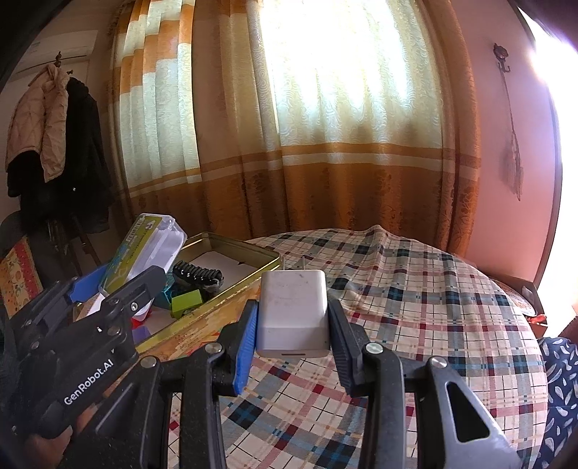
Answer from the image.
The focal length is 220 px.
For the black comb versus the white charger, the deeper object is the black comb.
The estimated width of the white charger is 3 cm.
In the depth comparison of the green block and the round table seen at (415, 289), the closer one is the green block.
